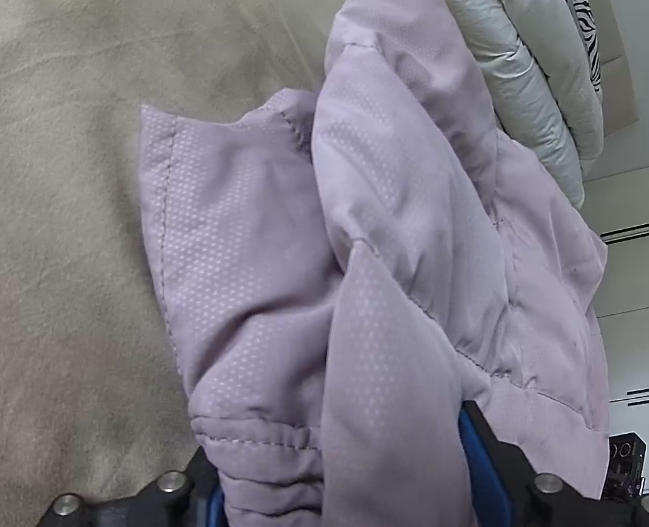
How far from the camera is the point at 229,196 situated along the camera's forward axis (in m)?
0.09

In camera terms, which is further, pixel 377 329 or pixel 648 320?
pixel 648 320

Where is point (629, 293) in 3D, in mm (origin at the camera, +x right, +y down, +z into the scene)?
(1617, 114, 1592)

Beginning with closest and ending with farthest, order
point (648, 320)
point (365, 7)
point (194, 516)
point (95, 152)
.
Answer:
point (194, 516)
point (95, 152)
point (365, 7)
point (648, 320)

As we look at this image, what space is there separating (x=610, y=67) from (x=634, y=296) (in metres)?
1.19

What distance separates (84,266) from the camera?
0.08 m

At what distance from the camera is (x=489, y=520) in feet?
0.22

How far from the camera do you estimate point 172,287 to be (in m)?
0.08

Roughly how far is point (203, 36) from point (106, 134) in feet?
0.21

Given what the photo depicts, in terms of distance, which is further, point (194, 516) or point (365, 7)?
point (365, 7)

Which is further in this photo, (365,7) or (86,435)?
(365,7)

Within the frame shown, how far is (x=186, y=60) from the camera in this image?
0.12m

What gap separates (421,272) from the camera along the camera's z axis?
0.10 meters

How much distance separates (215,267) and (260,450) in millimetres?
41

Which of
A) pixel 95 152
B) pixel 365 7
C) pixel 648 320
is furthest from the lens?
pixel 648 320

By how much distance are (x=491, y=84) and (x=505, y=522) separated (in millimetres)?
777

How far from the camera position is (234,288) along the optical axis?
0.271ft

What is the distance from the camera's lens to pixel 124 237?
8.8 centimetres

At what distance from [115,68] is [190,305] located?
0.252ft

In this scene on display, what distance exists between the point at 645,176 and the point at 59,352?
8.561 feet

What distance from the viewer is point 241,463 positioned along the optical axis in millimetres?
71

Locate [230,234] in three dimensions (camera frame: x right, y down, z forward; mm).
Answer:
(-22, -7, 88)

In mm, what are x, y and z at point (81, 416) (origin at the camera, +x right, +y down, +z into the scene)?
(-54, 31, 68)
